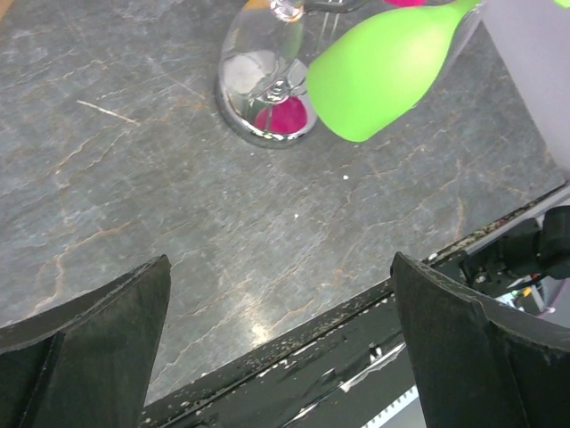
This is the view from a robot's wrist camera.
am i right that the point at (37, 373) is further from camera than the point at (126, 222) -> No.
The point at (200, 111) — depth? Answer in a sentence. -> By my estimate, the point at (200, 111) is 48.3 cm from the camera.
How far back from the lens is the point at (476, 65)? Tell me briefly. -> The point at (476, 65) is at a depth of 71.6 cm.
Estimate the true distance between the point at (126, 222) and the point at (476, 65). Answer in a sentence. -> The distance separating the point at (126, 222) and the point at (476, 65) is roughly 67.2 cm.
